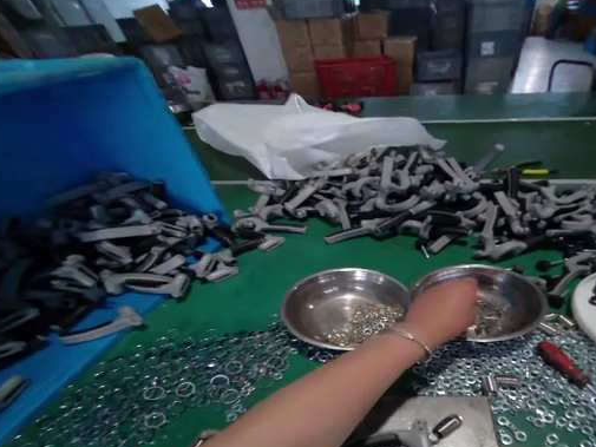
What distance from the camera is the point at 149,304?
66.2 centimetres

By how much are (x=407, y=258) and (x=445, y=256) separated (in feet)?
0.245

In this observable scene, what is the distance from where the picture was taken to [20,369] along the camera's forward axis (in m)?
0.550

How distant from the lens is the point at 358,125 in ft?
3.369

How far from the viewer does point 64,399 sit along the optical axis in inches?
19.75

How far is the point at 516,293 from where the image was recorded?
454 millimetres

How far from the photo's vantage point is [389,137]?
106.3 centimetres

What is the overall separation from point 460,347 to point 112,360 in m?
0.493

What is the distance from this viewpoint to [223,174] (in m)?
1.429

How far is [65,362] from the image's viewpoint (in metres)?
0.564

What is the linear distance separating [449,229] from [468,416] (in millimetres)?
457

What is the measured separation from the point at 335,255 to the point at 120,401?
0.443 m

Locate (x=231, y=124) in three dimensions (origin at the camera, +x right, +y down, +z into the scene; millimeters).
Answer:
(-163, -351, 1176)

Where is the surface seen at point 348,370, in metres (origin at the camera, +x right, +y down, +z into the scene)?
(0.039, 0.159, 0.275)

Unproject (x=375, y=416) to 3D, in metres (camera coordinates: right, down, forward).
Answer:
(0.084, 0.296, 0.369)

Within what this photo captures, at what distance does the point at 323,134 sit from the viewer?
0.991m

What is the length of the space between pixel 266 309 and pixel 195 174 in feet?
1.177
